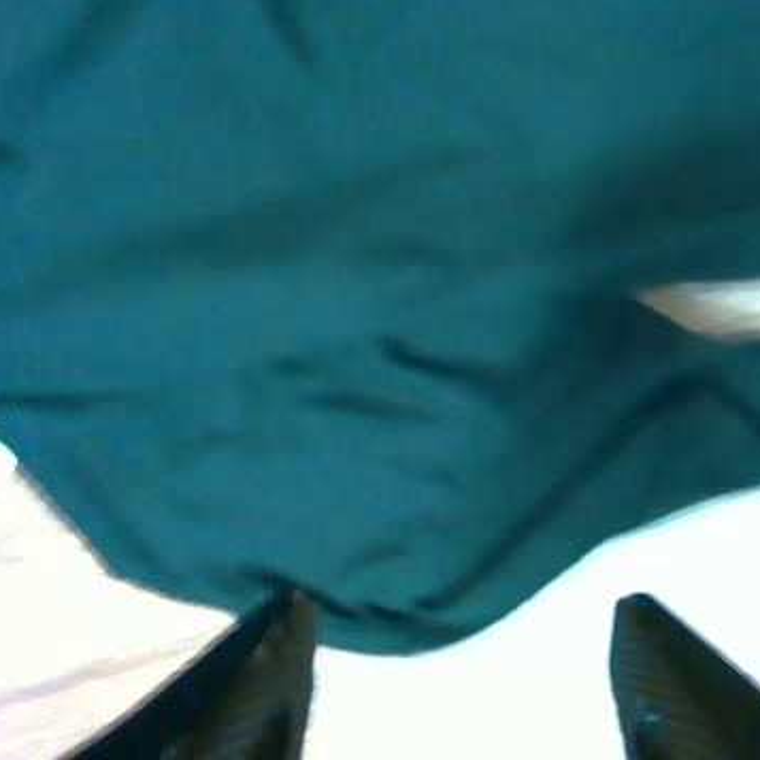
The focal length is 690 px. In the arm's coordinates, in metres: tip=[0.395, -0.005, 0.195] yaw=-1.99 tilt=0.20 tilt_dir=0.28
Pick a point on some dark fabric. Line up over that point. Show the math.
Dark fabric: pixel (233, 239)
Spot straight below the gripper: (527, 328)
Offset right in the picture: about -0.128 m
Offset up in the picture: about 0.035 m
Picture right, in the arm's axes = (cos(yaw), sin(yaw)) = (cos(-1.99), sin(-1.99)) = (-0.407, -0.913)
Picture up, in the arm's axes = (-sin(yaw), cos(yaw)) = (0.913, -0.407)
Move = offset right * picture right + offset up * picture up = -0.128 * (-0.407, -0.913) + 0.035 * (0.913, -0.407) = (0.084, 0.103) m
Target = tip + move = (0.395, -0.005) + (0.084, 0.103) = (0.479, 0.098) m
Length of the move = sqrt(0.084^2 + 0.103^2) = 0.133 m
Lined up before moving (within 0.02 m)? 0.133 >= 0.02, so no
